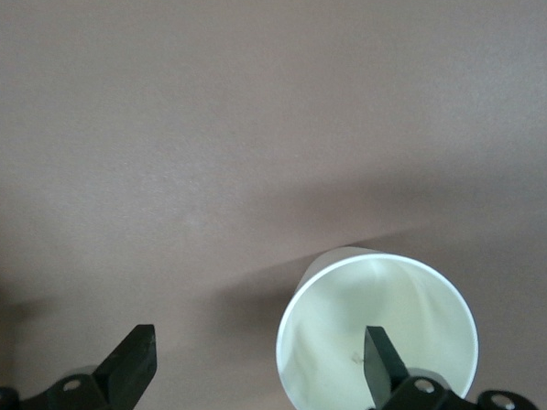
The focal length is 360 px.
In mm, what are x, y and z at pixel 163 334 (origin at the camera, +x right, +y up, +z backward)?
(-69, -82, -223)

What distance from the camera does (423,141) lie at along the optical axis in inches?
8.25

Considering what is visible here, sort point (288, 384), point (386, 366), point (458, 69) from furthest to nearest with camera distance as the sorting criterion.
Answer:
point (458, 69)
point (288, 384)
point (386, 366)

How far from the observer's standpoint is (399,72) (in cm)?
20.9

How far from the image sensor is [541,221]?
0.207 metres

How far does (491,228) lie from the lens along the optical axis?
209 mm

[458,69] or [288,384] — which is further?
[458,69]

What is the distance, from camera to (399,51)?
209 mm

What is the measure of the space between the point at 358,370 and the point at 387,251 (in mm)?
70

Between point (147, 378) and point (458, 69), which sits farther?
point (458, 69)

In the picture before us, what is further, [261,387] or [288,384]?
[261,387]

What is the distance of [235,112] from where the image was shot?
216 millimetres

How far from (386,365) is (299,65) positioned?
0.555ft

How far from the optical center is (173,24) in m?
0.216

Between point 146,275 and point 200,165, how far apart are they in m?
0.077

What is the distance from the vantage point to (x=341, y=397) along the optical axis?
0.162 m

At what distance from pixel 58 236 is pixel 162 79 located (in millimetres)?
118

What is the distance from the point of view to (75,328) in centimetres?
22.6

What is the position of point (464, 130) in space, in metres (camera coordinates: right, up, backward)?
(0.114, 0.044, -0.208)

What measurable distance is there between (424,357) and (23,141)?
10.28 inches

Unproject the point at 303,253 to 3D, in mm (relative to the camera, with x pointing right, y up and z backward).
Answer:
(19, -30, -216)

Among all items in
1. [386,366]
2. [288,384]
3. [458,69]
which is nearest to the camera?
[386,366]

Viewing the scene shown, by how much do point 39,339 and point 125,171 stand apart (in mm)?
122
